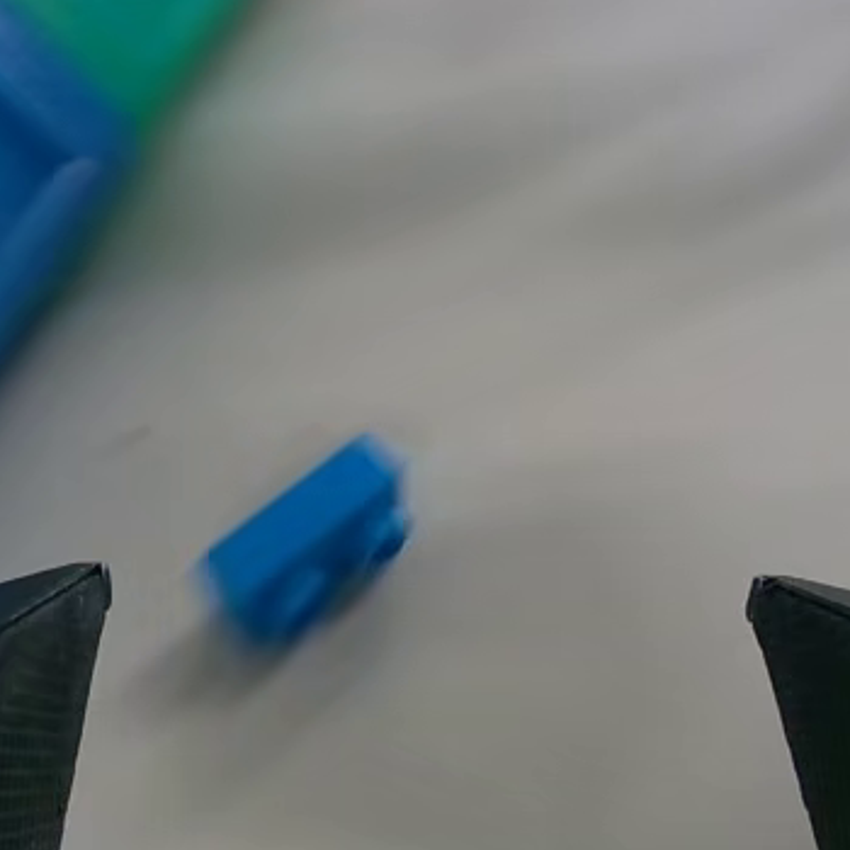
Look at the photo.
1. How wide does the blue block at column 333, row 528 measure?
Roughly 1.8 centimetres.
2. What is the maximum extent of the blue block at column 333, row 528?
Roughly 3.2 centimetres.
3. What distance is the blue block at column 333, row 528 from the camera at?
Roughly 13.9 centimetres.
